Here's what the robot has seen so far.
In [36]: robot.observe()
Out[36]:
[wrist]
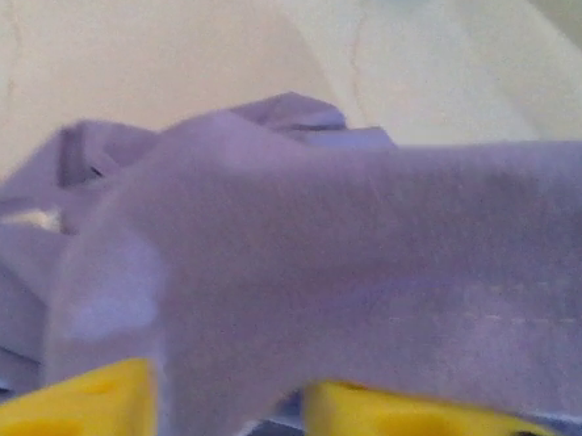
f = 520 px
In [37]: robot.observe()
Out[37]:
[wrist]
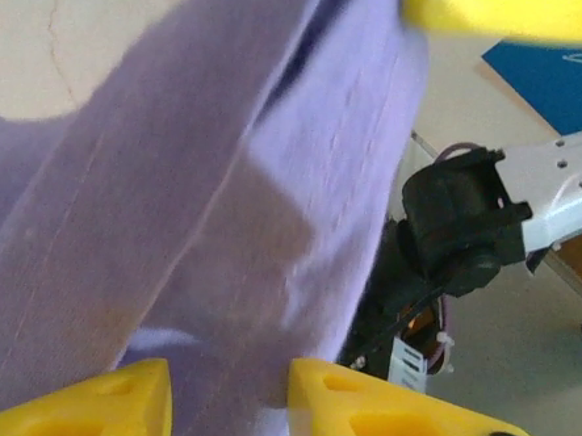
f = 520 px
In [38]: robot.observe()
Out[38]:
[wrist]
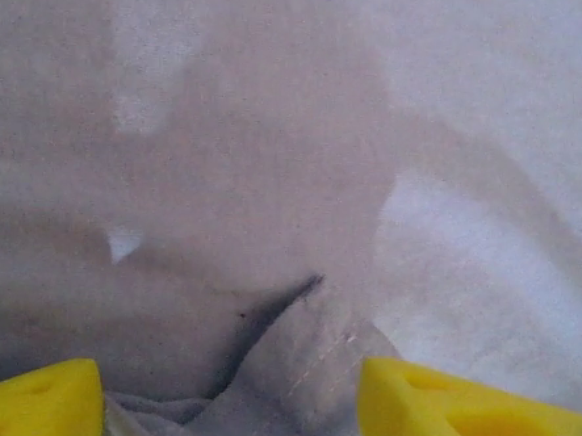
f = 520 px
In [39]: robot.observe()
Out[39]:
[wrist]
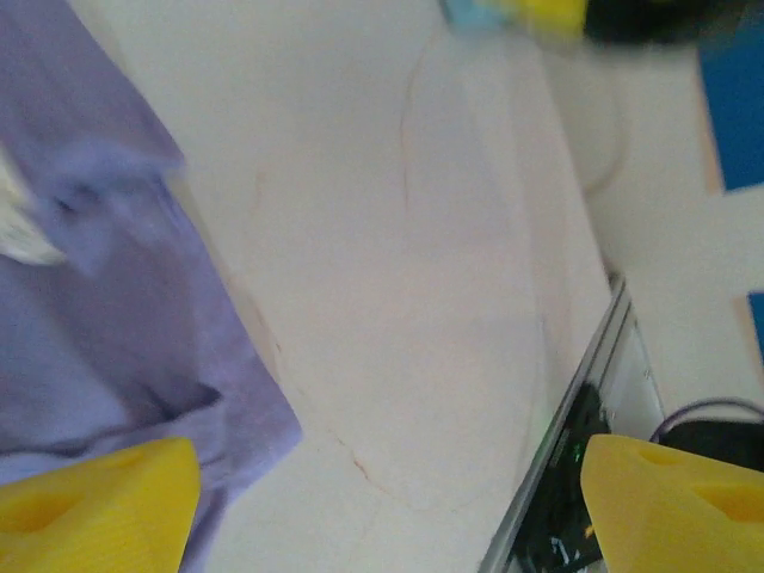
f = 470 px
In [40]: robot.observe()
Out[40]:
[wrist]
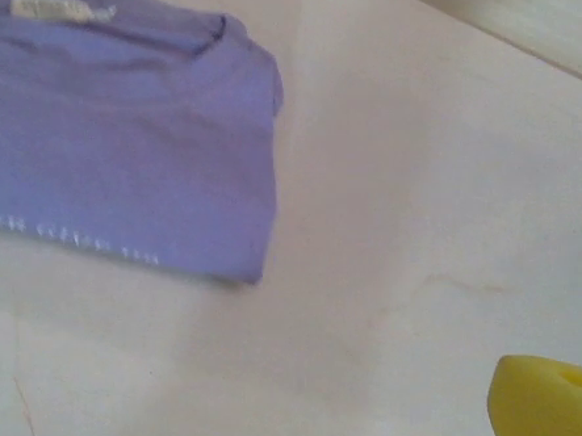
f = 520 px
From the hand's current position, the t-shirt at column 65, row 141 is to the left.
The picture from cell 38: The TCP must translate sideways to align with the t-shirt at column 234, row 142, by 0.1 centimeters to the right.
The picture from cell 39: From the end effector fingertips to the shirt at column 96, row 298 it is 11.8 centimeters.
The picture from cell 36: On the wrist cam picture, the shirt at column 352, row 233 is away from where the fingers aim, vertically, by 3.0 centimeters up.
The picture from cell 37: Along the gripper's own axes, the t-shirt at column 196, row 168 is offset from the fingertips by 0.5 centimeters to the left, 4.1 centimeters up and 0.3 centimeters forward.
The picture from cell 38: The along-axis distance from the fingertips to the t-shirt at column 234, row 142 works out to 4.5 centimeters.
